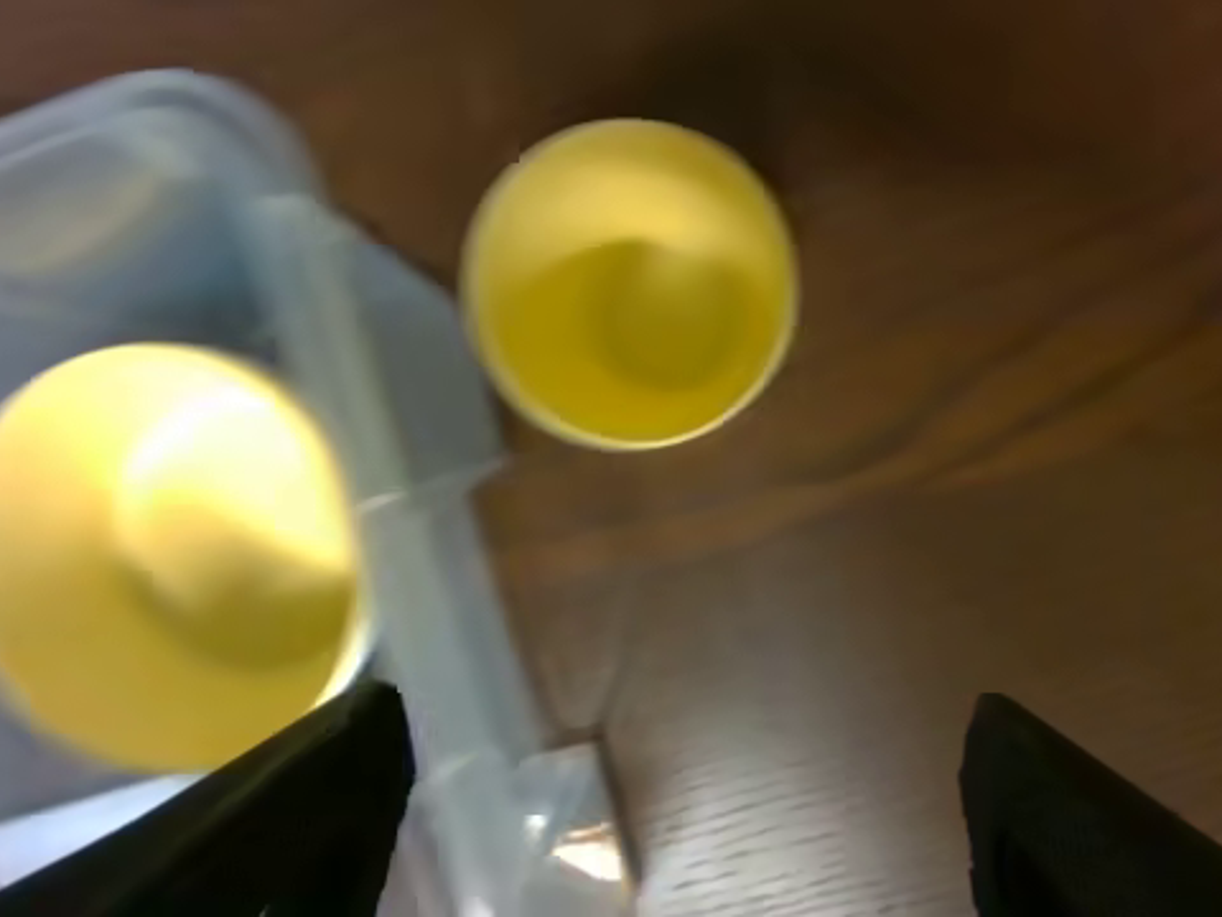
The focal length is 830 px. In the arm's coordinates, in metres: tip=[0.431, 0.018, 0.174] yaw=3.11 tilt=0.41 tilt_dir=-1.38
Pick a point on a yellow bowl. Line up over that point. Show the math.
Yellow bowl: at (627, 253)
Going straight down, the gripper lands at: (731, 543)
Error right in the image ≈ -0.033 m
Error up in the image ≈ 0.094 m
Image right, in the arm's axes = (cos(yaw), sin(yaw)) = (cos(3.11), sin(3.11)) = (-1.000, 0.032)
Image up, in the arm's axes = (-sin(yaw), cos(yaw)) = (-0.032, -1.000)
Move = error right × image right + error up × image up = -0.033 × (-1.000, 0.032) + 0.094 × (-0.032, -1.000) = (0.030, -0.095) m
New position = tip + move = (0.431, 0.018) + (0.030, -0.095) = (0.461, -0.077) m
Distance to move = √(0.030² + (-0.095)²) = 0.100 m
Lined up to begin with (within 0.02 m)? 0.100 ≥ 0.02, so no
